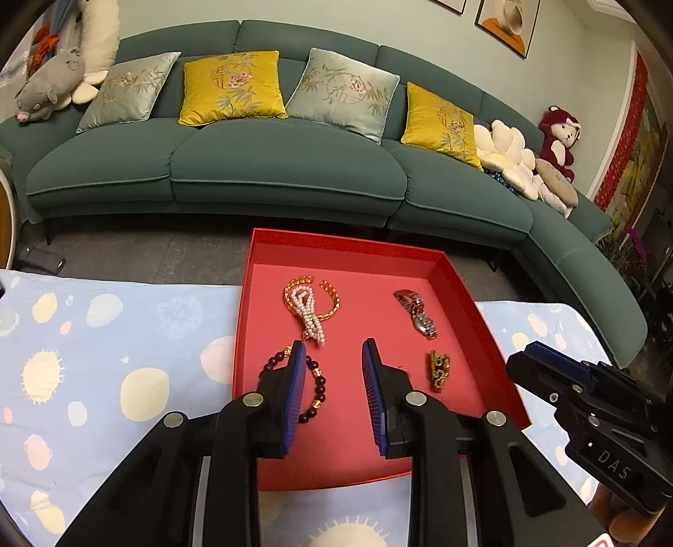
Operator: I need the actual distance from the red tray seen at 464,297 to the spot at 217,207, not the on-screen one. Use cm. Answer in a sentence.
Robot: It's about 68.6 cm.
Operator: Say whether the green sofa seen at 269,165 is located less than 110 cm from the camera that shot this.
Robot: Yes
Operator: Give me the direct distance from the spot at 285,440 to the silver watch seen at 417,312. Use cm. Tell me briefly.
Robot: Somewhere around 24.9 cm.
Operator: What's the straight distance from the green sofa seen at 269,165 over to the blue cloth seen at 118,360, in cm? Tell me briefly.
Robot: Around 60.7 cm, point to point.
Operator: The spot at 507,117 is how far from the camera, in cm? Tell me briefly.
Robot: Roughly 126.0 cm.
